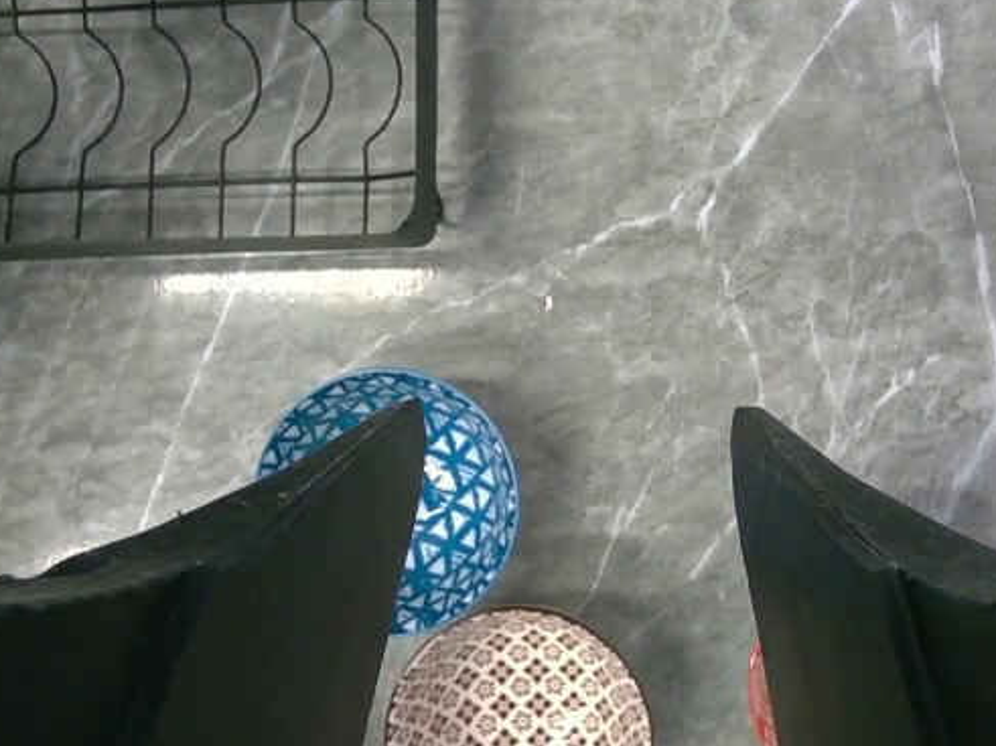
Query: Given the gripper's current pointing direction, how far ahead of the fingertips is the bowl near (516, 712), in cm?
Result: ~1.4 centimeters
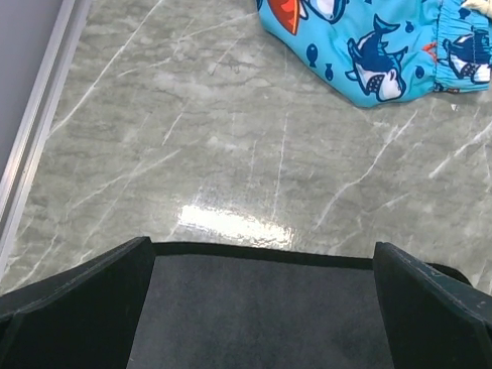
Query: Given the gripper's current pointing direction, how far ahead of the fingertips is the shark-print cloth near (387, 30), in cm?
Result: ~23.0 centimeters
